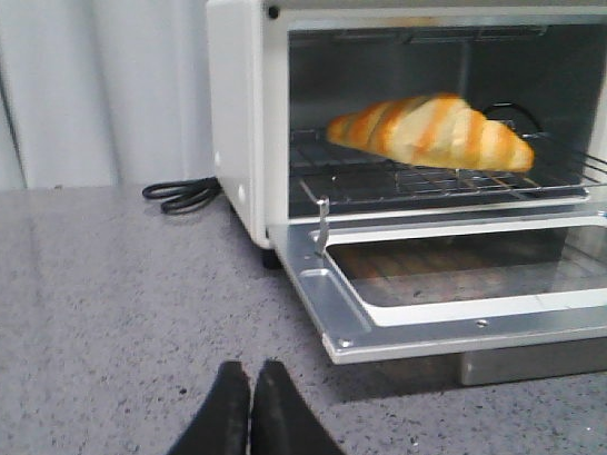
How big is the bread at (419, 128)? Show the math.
True span ≈ 13.9 cm
Edges: (331, 122), (516, 135)
Apparent span = sqrt((516 - 331)^2 + (135 - 122)^2) = 185 px
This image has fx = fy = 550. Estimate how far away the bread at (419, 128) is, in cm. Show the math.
Depth = focal length * true span / apparent span = 550 * 13.9 / 185 = 41.3 cm
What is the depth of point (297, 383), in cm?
29.8
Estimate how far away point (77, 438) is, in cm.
26.1
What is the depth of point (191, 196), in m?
0.591
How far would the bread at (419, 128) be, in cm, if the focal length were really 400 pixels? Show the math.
Depth = focal length * true span / apparent span = 400 * 13.9 / 185 = 30.1 cm
